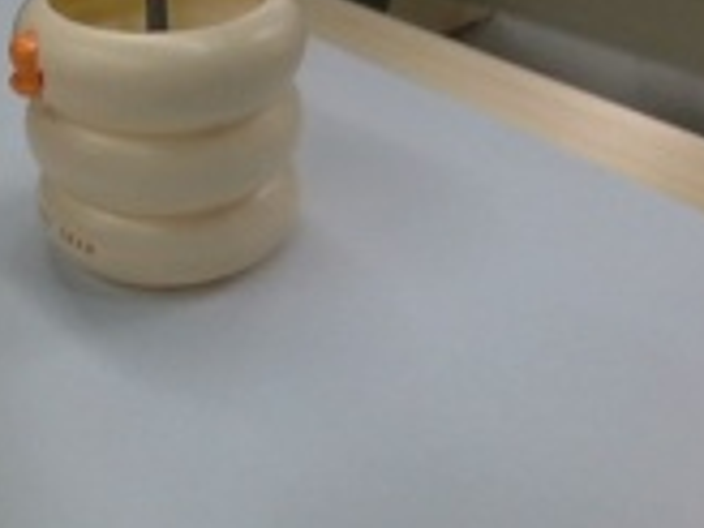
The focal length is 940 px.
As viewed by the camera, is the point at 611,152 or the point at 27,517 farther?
the point at 611,152

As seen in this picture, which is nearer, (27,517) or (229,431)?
(27,517)

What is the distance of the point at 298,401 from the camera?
0.300 meters

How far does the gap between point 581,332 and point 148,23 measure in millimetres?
193

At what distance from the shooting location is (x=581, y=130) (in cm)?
50.1

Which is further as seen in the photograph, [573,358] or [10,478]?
[573,358]

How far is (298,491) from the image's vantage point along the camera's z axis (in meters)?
0.271

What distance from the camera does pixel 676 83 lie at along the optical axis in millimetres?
1530

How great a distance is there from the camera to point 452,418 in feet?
0.982

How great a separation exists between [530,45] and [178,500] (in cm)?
149.9

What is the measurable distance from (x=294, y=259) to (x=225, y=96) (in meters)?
0.084

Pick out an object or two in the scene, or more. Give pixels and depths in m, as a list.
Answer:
- cup [160, 118]: 0.295 m

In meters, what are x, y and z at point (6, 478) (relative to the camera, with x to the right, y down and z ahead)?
(-0.102, 0.063, 0.266)

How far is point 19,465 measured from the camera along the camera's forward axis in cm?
27.0

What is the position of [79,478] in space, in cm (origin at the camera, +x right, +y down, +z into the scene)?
(-8.1, 6.3, 26.8)

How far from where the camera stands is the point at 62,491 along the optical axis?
0.866 feet

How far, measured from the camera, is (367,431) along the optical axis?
0.292 m

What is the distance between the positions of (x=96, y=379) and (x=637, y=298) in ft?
0.649
